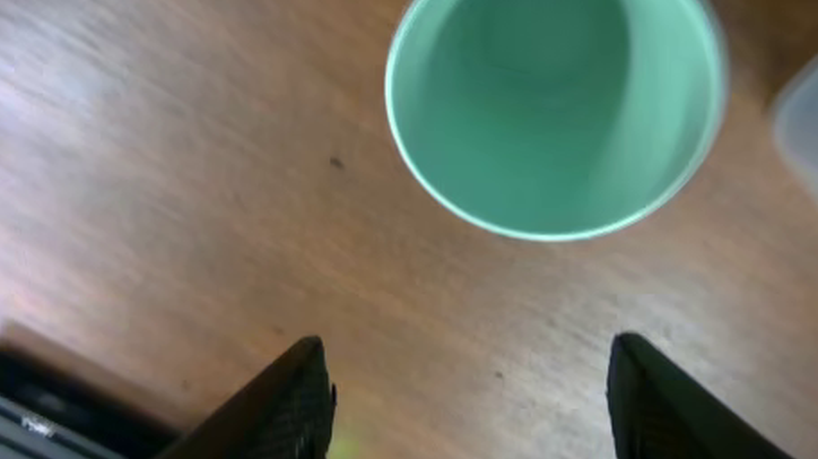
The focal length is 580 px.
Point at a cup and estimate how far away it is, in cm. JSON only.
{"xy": [555, 67], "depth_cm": 21.5}
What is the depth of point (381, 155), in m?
0.238
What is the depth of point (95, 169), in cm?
25.3
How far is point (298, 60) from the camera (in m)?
0.226
